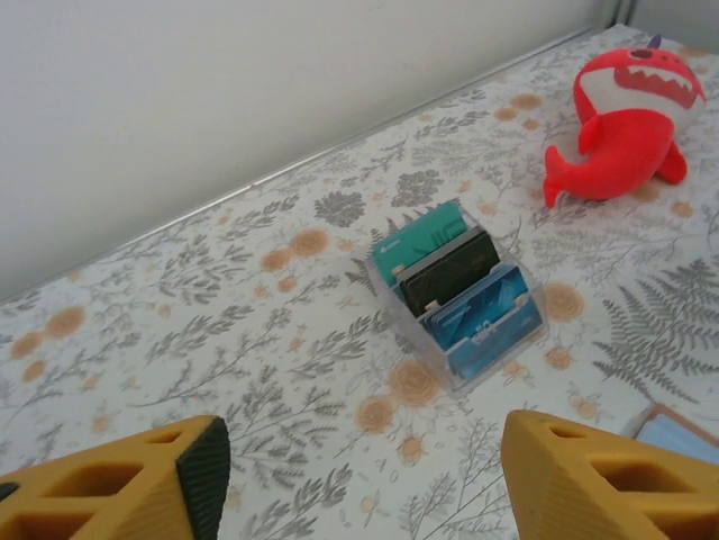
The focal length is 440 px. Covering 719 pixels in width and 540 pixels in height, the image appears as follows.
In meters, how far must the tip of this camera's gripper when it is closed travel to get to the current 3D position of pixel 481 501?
0.252

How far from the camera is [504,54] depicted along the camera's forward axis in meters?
0.700

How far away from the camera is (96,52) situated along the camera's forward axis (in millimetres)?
434

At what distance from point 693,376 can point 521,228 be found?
19.0 centimetres

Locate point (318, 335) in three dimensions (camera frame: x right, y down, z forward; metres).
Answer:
(-0.033, 0.059, 0.400)

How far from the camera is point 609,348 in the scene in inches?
13.92

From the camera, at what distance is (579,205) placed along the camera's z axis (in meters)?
0.457

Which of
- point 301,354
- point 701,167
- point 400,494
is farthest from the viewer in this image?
point 701,167

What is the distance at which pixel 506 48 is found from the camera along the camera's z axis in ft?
2.278

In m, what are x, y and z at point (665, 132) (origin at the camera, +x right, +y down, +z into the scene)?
(0.302, -0.134, 0.425)

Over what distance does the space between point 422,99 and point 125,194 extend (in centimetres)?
44.1

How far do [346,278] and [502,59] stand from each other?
50.2cm

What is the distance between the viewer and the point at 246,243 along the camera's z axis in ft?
1.610

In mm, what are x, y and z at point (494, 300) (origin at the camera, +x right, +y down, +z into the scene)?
(111, 24, 349)

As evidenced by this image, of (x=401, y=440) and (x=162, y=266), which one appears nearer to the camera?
(x=401, y=440)

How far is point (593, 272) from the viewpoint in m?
0.402

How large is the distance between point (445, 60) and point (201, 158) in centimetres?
38.0

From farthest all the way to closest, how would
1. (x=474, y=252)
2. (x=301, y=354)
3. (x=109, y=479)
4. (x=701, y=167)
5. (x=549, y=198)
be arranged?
1. (x=701, y=167)
2. (x=549, y=198)
3. (x=301, y=354)
4. (x=474, y=252)
5. (x=109, y=479)

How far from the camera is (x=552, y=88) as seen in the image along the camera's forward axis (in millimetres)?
604

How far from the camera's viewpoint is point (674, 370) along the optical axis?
0.334 metres

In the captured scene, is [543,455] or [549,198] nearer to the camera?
[543,455]

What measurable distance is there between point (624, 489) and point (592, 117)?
1.597ft

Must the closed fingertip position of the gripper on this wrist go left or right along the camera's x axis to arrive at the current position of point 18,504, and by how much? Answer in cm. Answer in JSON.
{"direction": "left", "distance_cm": 4.8}

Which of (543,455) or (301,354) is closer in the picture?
(543,455)

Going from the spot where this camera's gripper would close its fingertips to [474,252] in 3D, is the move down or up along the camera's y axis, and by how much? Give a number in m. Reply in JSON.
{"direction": "up", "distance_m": 0.049}

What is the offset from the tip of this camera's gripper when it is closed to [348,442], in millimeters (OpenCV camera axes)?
(-6, 96, 242)

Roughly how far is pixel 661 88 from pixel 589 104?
6.3 cm
